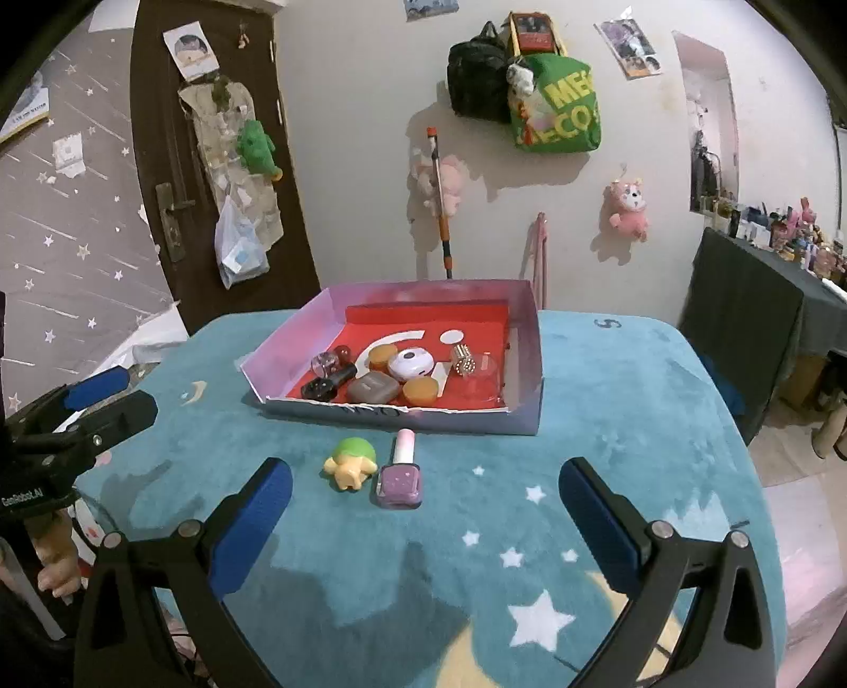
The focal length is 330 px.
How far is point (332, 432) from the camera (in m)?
0.33
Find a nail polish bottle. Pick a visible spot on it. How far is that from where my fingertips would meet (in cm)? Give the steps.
Where the fingertips would meet: pixel (427, 456), depth ≈ 12.9 cm
Nail polish bottle: pixel (398, 483), depth ≈ 24.5 cm
Forward = object depth − fingertip depth = 24.5 − 12.9 = 11.6 cm
Right of the fingertips ≈ -2.2 cm
Down from the fingertips ≈ 5.6 cm
Distance = √(forward² + right² + down²) = √(11.6² + (-2.2)² + 5.6²) = 13.1 cm
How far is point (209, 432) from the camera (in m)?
0.35
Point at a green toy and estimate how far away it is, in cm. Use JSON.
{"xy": [254, 146], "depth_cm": 84.3}
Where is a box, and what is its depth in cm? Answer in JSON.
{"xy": [280, 359], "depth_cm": 39.0}
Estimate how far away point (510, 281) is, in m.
0.42
